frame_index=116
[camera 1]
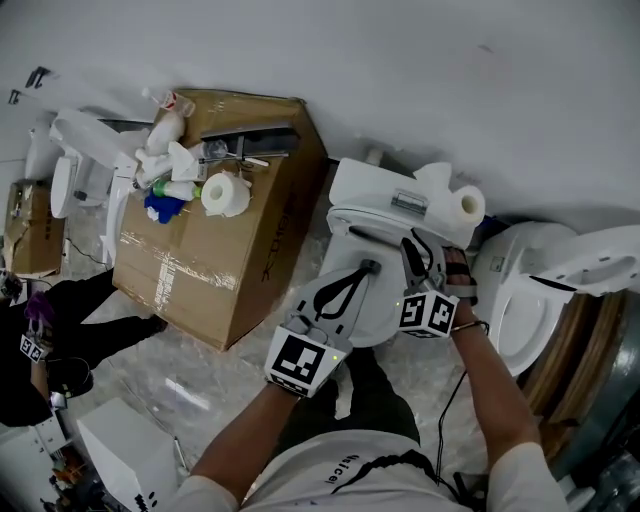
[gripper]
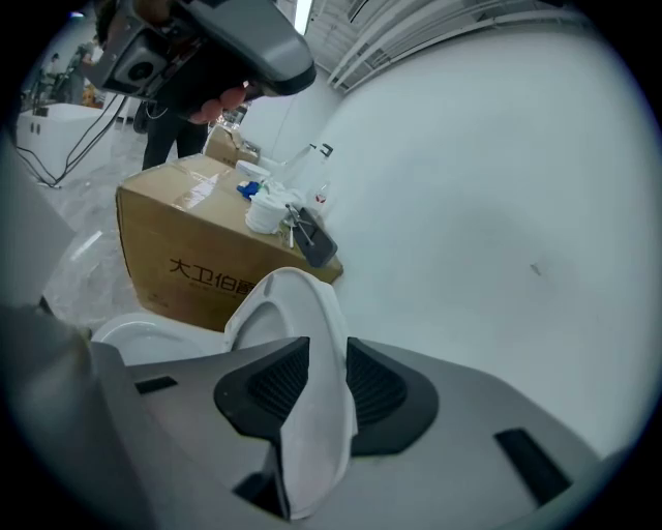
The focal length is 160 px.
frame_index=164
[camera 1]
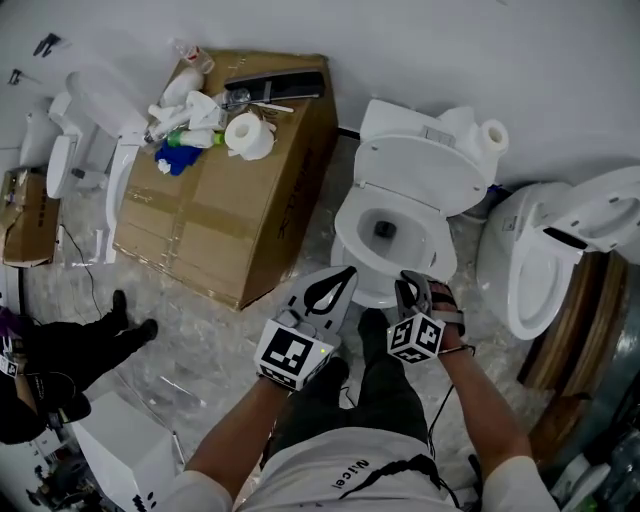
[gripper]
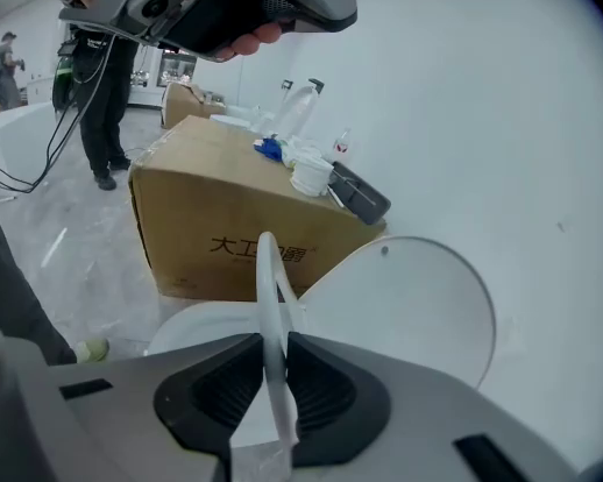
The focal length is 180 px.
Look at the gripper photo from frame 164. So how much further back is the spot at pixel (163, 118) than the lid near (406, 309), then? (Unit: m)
Roughly 1.499 meters.
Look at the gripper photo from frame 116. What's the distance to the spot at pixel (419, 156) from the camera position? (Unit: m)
Roughly 0.465 meters.
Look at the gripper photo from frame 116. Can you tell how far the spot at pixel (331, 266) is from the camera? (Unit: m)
Roughly 0.575 meters.
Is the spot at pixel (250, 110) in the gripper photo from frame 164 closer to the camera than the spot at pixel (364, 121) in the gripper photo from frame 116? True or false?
False.
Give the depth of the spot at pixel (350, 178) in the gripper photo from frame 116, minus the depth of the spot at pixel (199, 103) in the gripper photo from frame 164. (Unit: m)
-0.965 meters.
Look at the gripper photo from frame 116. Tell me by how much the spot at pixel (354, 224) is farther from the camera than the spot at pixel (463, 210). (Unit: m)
Roughly 0.349 meters.
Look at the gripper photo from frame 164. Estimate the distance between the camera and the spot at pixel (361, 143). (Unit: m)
Roughly 0.837 meters.
